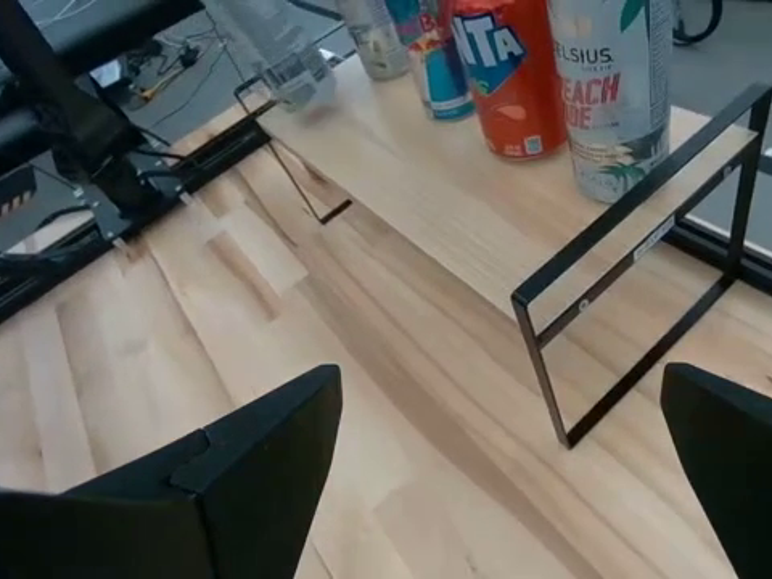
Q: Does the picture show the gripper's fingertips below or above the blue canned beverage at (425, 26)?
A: Below
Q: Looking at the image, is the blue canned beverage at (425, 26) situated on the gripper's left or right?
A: left
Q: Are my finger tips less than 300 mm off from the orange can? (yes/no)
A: Yes
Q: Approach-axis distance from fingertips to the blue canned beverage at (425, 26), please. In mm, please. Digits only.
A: 308
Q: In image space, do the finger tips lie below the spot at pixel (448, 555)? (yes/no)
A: No
